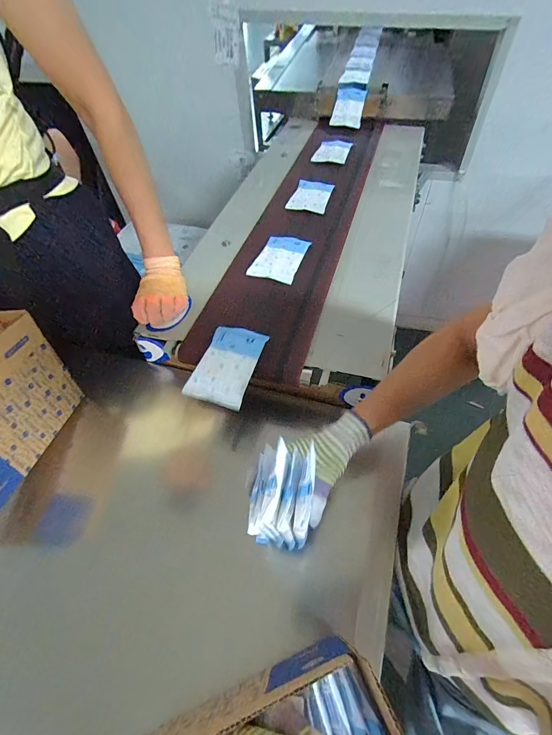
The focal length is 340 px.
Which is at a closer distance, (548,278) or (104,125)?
(548,278)

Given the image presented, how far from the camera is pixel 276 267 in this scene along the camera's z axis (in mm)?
647

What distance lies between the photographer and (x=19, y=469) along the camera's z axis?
1.565ft

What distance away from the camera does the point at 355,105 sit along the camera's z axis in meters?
1.061

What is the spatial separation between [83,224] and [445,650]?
776mm

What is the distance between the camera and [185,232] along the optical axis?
1.172 m

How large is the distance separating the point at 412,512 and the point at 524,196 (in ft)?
4.780

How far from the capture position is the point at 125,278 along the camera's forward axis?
0.684 metres

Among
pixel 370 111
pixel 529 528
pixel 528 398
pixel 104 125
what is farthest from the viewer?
pixel 370 111

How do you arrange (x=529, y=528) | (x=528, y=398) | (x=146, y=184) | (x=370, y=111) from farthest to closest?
1. (x=370, y=111)
2. (x=146, y=184)
3. (x=528, y=398)
4. (x=529, y=528)

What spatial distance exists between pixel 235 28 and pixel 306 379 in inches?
42.16

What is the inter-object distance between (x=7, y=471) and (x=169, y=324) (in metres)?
0.304

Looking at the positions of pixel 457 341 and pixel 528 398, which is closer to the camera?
pixel 528 398

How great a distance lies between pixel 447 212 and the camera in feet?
4.509

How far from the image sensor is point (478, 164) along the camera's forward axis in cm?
117.2

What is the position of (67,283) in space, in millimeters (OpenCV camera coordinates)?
(-342, -132, 592)

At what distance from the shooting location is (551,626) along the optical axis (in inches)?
7.61

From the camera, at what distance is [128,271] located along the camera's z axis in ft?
2.330

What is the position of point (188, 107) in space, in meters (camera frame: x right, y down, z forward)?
(-0.316, -0.941, 1.350)

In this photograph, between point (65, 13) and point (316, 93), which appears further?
point (316, 93)

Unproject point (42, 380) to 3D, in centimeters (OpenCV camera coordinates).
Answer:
(-34.4, 2.4, 52.0)

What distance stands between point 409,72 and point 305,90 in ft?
1.659

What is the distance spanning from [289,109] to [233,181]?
0.369m
